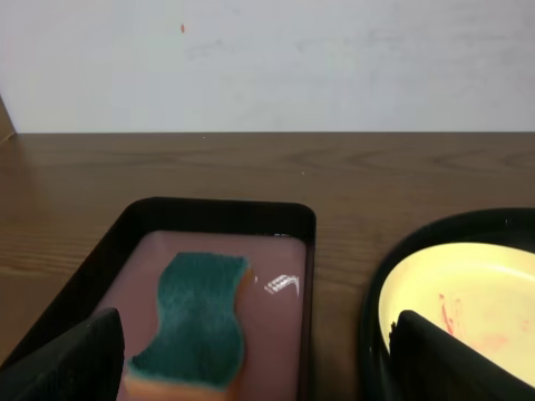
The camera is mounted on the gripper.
[request] Poking the plate @ [521, 306] so it moves toward the image's vertical centre line: right or left side?
[reply] right
[request] Should a planner that only sees the right half of the picture be able to grasp the plate @ [521, 306]?
[reply] yes
[request] If this photo were flipped vertically, would the sponge @ [186, 367] appear on the left or right side of the gripper?
[reply] left
[request] Suppose the sponge @ [186, 367] and a cup placed at the exact middle of the image trade positions. Which way does the cup travel, left or right?
[reply] left
